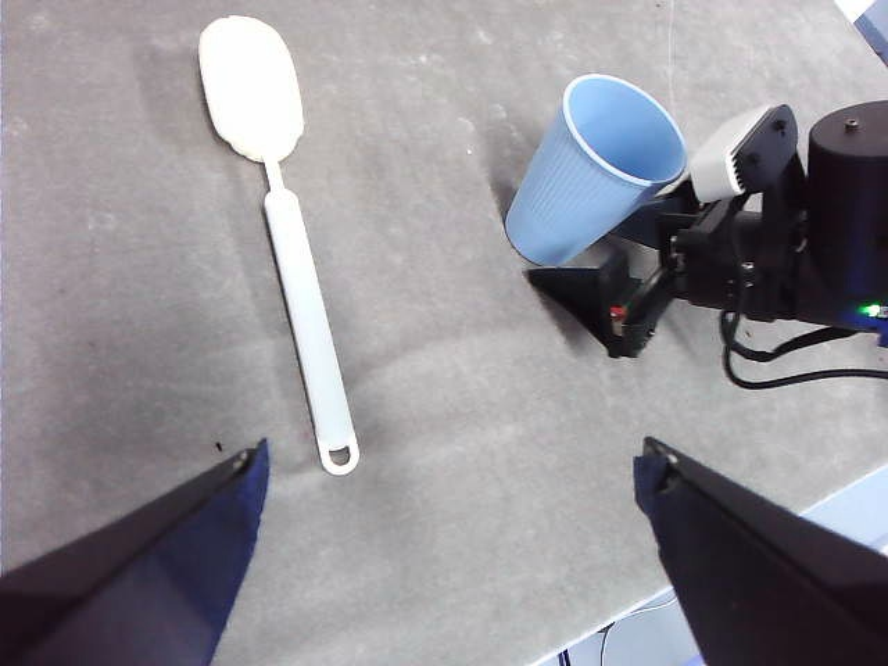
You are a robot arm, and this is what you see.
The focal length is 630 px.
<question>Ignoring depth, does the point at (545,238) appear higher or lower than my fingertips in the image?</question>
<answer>higher</answer>
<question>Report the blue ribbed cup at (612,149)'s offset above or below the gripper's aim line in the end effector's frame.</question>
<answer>4.1 cm up</answer>
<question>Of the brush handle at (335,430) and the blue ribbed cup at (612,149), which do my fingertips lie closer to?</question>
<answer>brush handle</answer>
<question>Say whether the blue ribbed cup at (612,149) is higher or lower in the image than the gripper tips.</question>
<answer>higher</answer>
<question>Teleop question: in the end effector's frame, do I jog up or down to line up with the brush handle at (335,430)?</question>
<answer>down</answer>
